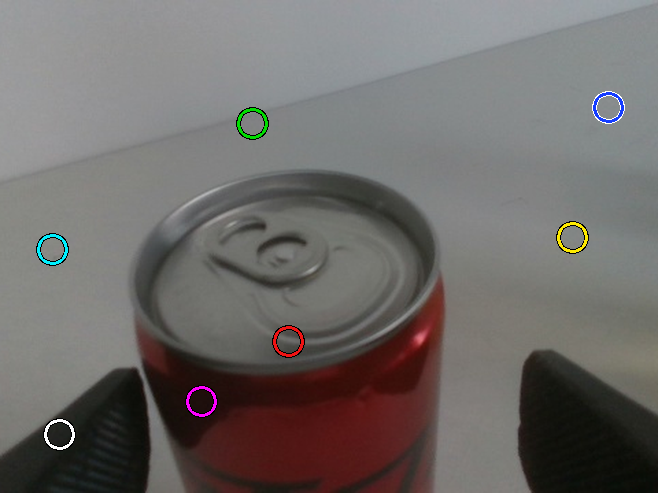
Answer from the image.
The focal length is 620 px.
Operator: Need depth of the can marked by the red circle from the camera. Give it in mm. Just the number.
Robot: 97
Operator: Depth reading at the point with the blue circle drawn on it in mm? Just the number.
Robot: 482
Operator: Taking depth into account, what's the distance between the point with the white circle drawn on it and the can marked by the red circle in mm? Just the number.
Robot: 36
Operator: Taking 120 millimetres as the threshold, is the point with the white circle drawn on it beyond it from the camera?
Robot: no
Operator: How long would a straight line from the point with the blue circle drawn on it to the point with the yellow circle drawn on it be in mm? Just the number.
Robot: 182
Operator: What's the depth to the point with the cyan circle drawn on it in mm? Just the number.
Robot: 375
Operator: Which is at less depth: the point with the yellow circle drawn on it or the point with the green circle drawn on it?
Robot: point with the yellow circle drawn on it
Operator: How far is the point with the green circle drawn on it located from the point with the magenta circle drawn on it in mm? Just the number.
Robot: 431
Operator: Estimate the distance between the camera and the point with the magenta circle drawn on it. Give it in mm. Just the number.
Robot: 96
